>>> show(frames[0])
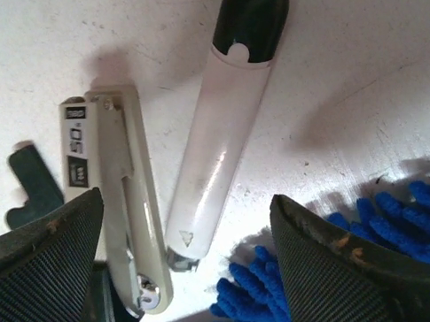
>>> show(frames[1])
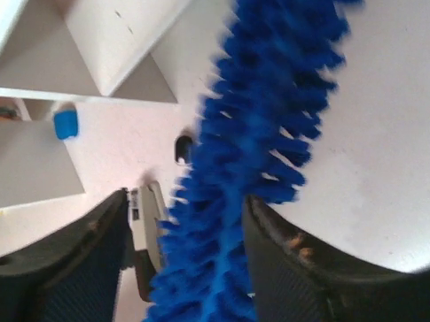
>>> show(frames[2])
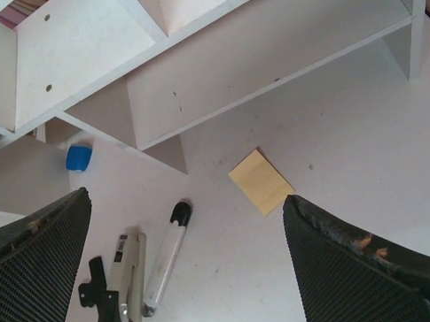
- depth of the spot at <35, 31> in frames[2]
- Around 14.5 in
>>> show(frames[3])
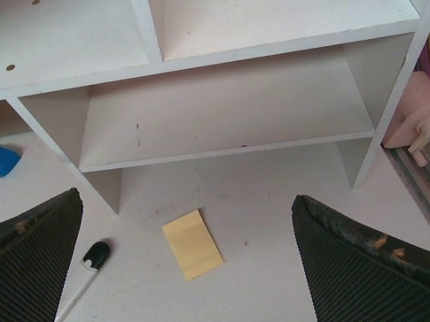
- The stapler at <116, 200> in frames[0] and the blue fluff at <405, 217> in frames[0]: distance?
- Around 5.2 in
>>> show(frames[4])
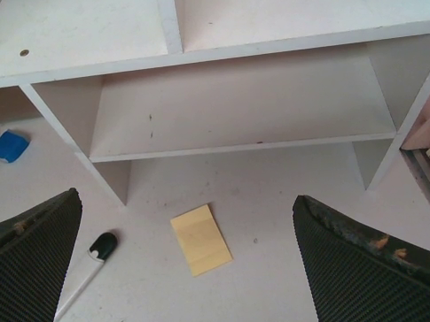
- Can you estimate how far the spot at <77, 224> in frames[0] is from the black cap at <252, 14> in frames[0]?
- Around 4.1 in
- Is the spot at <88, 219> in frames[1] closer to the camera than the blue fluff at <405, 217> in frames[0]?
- Yes
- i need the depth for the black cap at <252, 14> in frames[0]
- Around 5.5 in
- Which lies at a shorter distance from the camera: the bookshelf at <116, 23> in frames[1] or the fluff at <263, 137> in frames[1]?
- The fluff
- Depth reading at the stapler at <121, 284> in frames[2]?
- Around 18.4 in
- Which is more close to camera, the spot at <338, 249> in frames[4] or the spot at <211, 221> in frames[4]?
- The spot at <338, 249> in frames[4]
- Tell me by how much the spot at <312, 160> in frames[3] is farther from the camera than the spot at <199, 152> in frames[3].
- Around 4.6 in
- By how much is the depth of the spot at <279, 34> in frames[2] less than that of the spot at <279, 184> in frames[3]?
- 3.7 in
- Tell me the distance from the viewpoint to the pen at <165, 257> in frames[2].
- Around 19.1 in
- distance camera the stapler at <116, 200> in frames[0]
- Around 7.0 in
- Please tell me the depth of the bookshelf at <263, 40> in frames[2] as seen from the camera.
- Around 15.2 in
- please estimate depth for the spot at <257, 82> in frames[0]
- Around 6.0 in
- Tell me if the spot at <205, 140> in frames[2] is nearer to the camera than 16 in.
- No
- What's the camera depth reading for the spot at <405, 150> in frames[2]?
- Around 16.1 in
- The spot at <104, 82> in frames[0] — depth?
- Around 7.6 in
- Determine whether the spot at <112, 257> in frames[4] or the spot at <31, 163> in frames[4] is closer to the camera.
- The spot at <112, 257> in frames[4]
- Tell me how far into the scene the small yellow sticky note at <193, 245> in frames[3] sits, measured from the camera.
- Around 17.1 in
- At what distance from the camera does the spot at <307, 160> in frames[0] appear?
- Around 6.8 in
